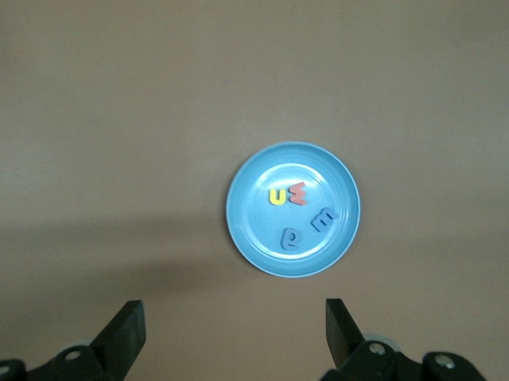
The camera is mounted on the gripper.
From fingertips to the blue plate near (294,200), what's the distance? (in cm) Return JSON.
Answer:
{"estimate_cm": 30.9}
